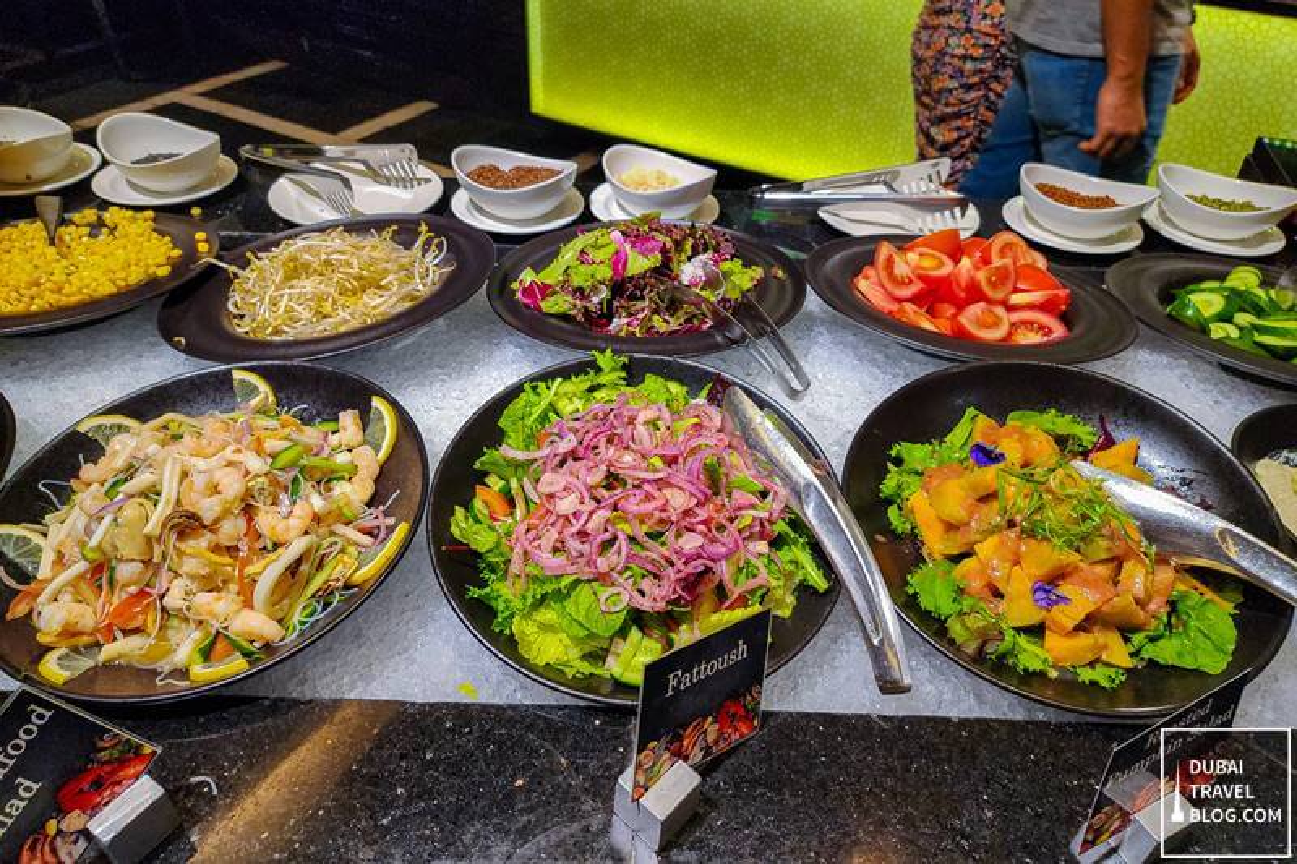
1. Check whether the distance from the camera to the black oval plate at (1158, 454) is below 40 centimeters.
No
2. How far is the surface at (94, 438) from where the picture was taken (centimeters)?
68.4 centimeters.
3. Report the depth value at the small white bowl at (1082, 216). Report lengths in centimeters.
Close to 100.2 centimeters.
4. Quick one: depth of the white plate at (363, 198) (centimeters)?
Depth: 112.6 centimeters.
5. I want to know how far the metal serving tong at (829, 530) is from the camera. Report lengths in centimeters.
About 59.7 centimeters from the camera.
